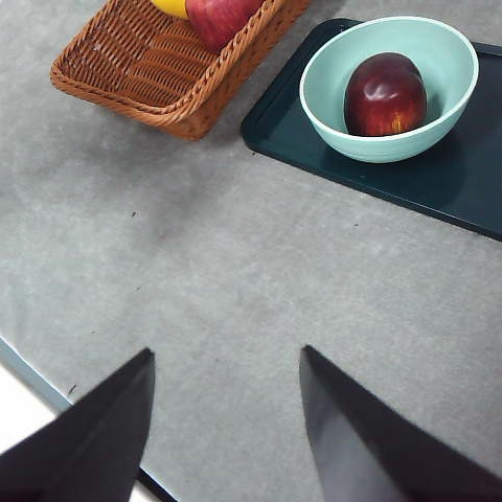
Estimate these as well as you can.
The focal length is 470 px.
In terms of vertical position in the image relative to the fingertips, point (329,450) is further down.
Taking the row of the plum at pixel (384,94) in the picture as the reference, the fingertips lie below it.
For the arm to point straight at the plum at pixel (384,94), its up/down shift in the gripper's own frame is 5.4 centimeters up.
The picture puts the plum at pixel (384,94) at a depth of 32.8 centimeters.
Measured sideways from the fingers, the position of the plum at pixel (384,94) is 11.0 centimeters right.
